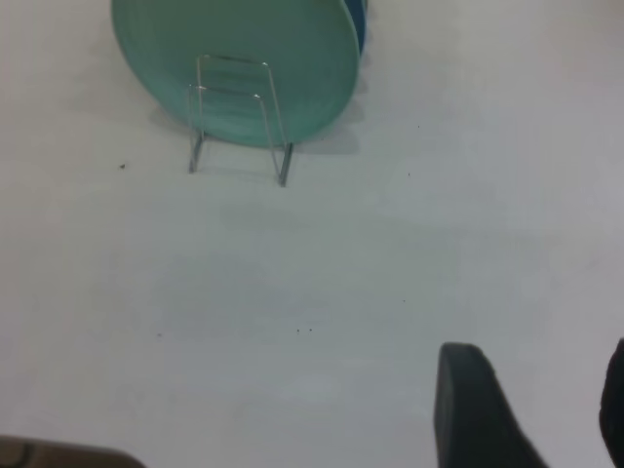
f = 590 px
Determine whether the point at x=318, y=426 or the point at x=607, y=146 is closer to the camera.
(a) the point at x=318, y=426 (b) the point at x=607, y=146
a
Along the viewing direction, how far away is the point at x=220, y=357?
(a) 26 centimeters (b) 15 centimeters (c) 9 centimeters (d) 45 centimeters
d
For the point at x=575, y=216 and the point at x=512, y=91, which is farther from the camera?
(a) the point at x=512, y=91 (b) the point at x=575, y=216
a
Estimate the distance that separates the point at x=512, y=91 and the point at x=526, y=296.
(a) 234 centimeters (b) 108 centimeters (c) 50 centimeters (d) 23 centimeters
d
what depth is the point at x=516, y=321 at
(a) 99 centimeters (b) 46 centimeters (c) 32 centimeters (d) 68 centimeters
b
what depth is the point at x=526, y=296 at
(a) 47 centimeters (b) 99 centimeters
a
